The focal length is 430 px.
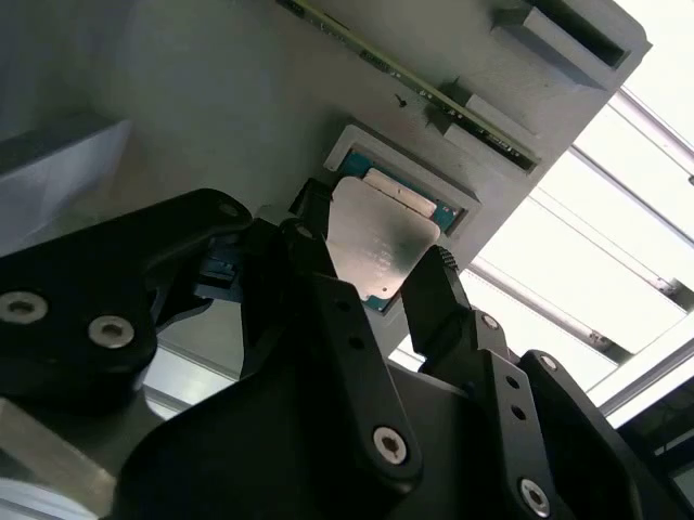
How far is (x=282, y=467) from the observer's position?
0.06 metres

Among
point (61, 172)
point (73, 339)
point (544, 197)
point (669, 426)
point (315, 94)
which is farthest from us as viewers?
point (669, 426)

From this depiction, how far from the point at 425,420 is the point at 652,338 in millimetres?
184

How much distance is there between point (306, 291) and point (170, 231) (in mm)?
32

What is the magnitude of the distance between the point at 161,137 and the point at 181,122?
10 mm

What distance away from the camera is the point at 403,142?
0.16 meters

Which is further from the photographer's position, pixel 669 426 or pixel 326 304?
pixel 669 426

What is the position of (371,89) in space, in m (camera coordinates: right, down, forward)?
(0.009, -0.058, 0.148)

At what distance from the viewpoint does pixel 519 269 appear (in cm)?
18.8

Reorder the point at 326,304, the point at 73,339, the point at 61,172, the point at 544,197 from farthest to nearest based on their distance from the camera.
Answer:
the point at 544,197, the point at 61,172, the point at 326,304, the point at 73,339

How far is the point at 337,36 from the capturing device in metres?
0.14

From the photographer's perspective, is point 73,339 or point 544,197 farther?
point 544,197

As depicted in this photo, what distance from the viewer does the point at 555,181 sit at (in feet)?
0.56

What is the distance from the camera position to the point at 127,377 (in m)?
0.06

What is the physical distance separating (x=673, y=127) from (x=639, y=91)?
0.02 m

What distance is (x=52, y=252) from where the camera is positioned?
0.239ft

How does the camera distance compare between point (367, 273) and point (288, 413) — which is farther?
point (367, 273)

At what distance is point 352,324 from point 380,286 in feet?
0.28

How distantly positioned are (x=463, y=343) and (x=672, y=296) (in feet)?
0.48

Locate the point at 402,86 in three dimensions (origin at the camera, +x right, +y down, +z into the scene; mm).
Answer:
(20, -59, 147)

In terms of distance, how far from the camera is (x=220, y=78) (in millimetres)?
147

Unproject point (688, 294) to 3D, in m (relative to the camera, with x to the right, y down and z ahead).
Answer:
(0.158, 0.017, 0.196)

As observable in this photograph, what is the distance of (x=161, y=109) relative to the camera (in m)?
0.15
